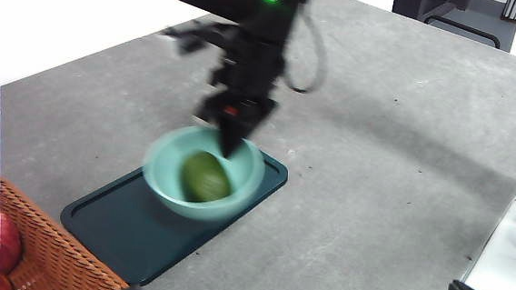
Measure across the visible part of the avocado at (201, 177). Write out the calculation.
Real span ≈ 5.6 cm
Opposite edges: (182, 186), (223, 169)
Span in the image = sqrt((223 - 182)^2 + (186 - 169)^2) = 44 px
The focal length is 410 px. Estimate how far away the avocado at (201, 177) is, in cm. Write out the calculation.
Distance = focal length * real span / span in the image = 410 * 5.6 / 44 = 52.2 cm
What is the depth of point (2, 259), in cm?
41.7
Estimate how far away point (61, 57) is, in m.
0.794
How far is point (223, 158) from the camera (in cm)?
54.1
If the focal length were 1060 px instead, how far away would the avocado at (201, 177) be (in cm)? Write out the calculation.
Distance = focal length * real span / span in the image = 1060 * 5.6 / 44 = 134.9 cm
